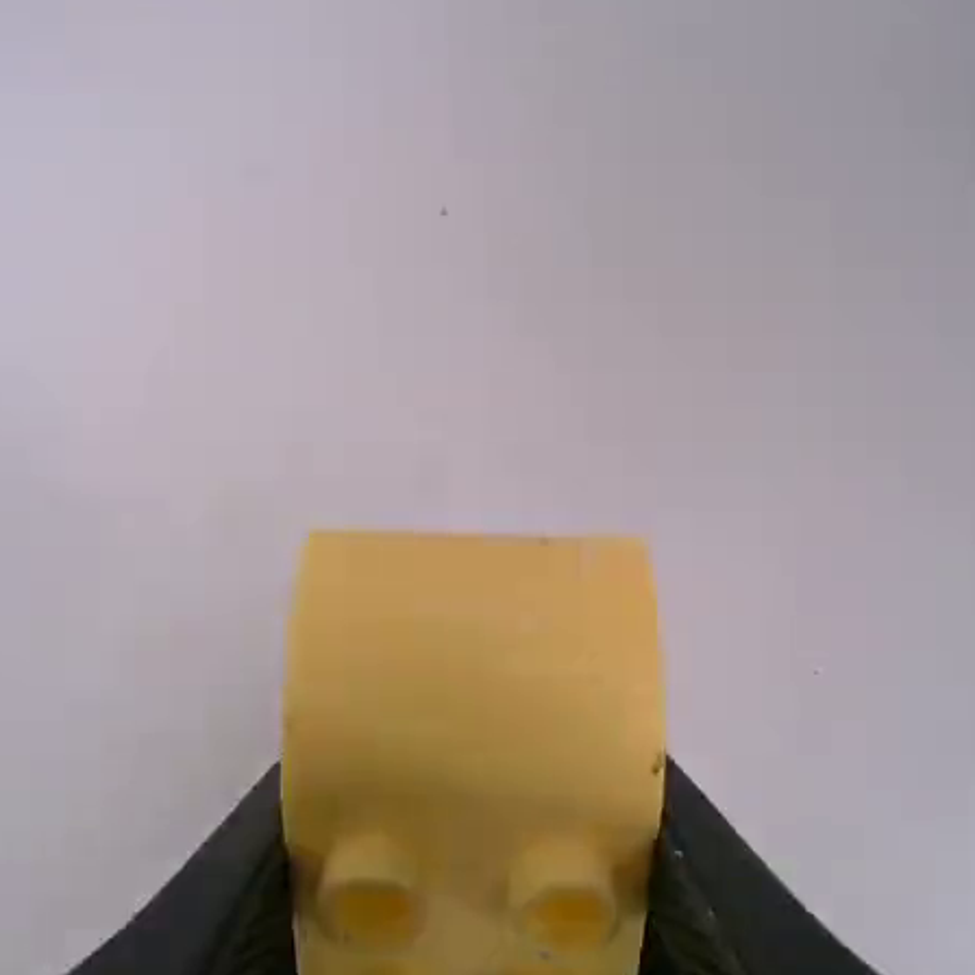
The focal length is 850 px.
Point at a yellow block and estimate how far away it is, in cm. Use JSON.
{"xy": [475, 714], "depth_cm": 6.7}
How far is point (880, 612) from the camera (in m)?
0.221
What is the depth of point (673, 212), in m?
0.239
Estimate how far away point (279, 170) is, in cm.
23.1
